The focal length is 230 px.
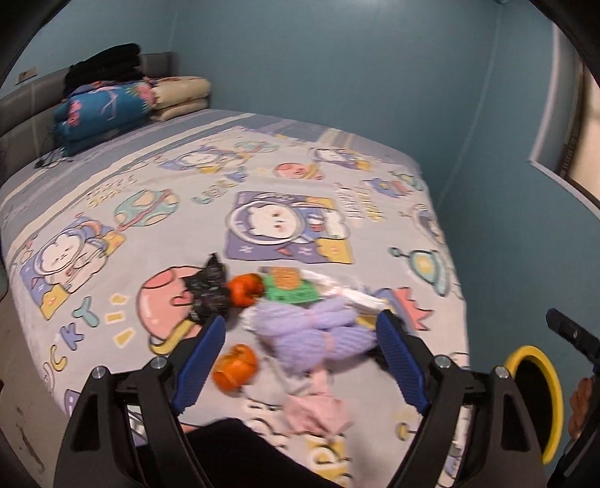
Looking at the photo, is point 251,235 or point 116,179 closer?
point 251,235

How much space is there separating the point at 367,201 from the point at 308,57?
136.9 cm

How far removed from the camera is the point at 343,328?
28.0 cm

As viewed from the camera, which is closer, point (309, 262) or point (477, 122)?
point (309, 262)

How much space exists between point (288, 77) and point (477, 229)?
62.89 inches

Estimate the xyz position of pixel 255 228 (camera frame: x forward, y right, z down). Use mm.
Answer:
(469, -93, -56)

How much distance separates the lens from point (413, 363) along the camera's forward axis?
7.4cm

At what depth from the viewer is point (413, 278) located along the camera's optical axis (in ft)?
1.424

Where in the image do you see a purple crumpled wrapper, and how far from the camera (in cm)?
(315, 334), 25.4 cm

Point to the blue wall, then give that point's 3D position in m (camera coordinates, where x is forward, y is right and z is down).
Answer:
(488, 188), at (0.861, 0.973, -0.347)

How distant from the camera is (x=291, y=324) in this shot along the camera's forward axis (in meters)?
0.257

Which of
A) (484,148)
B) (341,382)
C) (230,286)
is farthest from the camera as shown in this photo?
(484,148)

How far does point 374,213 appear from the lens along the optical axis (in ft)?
1.952

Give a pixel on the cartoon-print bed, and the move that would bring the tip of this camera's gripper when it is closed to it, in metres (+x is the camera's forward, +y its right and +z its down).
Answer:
(158, 180), offset (0.430, -0.418, -0.254)

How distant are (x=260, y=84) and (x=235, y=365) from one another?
6.198 ft

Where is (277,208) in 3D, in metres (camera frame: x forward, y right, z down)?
(0.537, -0.053, -0.111)

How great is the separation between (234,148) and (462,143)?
1.505 m

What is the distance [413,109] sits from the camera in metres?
1.205

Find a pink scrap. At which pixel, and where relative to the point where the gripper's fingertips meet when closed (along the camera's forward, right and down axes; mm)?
(319, 413), offset (75, 21, 135)

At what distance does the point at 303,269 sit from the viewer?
394mm

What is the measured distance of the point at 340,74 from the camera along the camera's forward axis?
1.224 meters

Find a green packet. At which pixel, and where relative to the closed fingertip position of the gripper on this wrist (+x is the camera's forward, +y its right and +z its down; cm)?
(289, 287), offset (19.4, -1.5, 1.1)
